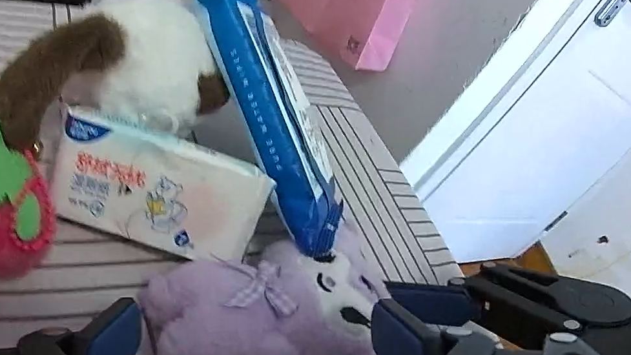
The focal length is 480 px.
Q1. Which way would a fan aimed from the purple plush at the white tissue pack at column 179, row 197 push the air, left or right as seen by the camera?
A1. left

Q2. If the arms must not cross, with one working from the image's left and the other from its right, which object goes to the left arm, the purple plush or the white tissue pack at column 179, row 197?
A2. the white tissue pack

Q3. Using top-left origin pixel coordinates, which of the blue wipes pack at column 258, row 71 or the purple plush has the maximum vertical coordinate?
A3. the purple plush

